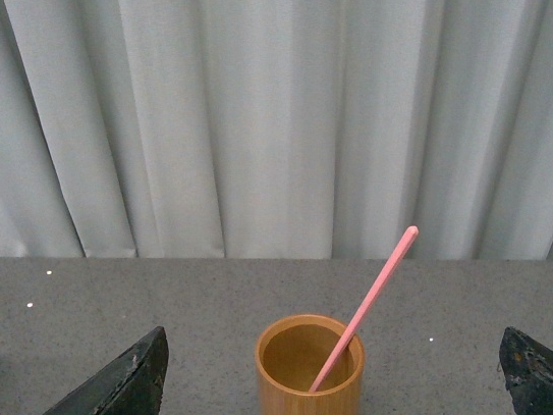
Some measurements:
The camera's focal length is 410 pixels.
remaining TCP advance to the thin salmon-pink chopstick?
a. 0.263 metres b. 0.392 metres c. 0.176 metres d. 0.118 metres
c.
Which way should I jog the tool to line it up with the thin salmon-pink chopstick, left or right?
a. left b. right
b.
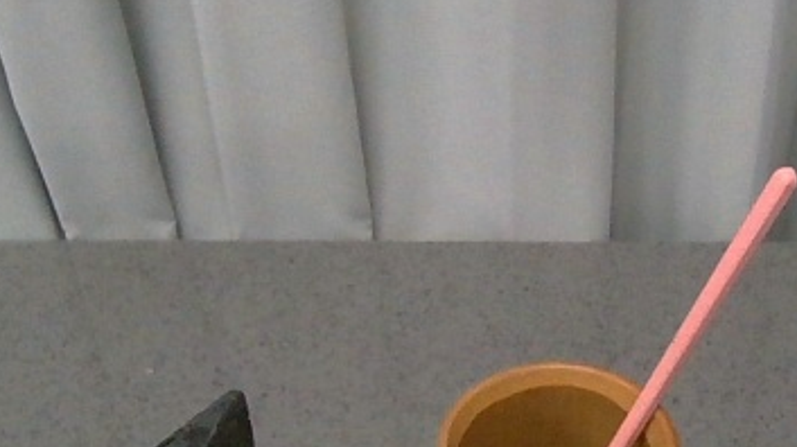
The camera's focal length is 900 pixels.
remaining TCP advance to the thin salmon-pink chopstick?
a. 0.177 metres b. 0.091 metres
a.
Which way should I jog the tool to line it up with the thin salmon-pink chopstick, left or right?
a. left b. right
b.
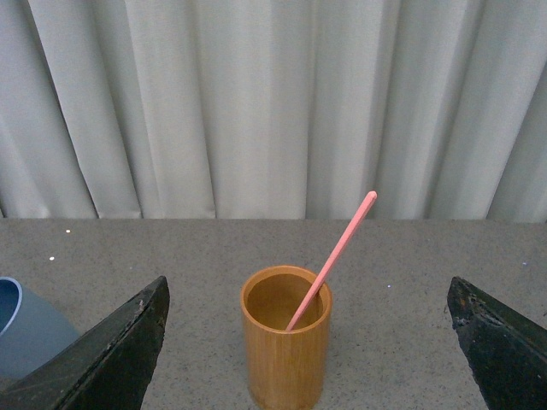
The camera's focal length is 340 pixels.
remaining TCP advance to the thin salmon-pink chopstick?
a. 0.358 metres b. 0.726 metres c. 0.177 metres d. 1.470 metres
c.
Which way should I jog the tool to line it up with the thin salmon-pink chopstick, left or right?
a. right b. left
a.
